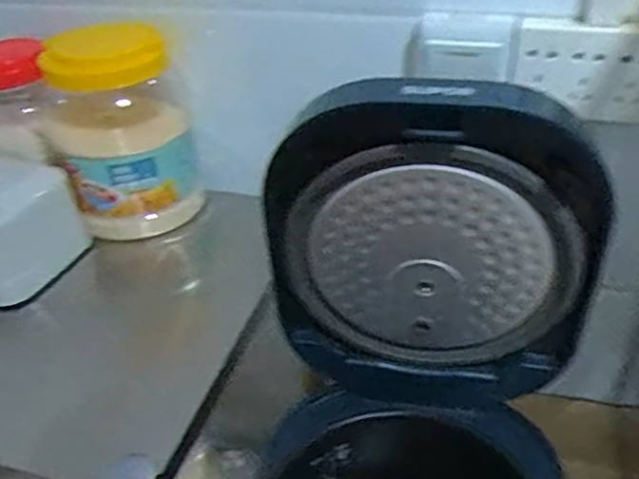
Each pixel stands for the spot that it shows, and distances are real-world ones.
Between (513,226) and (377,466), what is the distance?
0.874 feet

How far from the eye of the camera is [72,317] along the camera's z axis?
1.990 ft

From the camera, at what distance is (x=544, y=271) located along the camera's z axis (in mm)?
500

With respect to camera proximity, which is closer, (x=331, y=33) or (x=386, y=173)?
(x=386, y=173)

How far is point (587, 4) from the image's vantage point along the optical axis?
57.6cm

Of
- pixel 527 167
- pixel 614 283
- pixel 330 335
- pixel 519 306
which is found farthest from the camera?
pixel 614 283

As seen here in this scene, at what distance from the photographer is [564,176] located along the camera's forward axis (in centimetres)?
44.3

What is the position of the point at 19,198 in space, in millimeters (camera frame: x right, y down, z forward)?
(-271, -37, 596)

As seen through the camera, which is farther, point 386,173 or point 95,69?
point 95,69

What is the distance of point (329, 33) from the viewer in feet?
2.100

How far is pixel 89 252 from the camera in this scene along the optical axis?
663 mm

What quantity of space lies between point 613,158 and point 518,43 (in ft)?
0.473

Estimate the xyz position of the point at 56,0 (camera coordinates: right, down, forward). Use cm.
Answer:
(-26.8, -24.3, 67.0)

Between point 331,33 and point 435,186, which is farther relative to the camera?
point 331,33

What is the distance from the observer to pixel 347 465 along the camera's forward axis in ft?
1.980

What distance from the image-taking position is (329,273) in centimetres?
54.5

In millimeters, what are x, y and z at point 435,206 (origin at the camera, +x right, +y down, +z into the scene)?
(85, -24, 480)

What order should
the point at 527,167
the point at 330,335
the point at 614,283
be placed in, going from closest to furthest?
the point at 527,167 < the point at 330,335 < the point at 614,283

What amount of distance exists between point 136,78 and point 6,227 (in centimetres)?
17.8

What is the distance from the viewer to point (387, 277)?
538 mm

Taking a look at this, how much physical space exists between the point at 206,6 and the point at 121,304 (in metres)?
0.332

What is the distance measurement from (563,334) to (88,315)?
1.380 ft

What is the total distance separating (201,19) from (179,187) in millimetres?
201
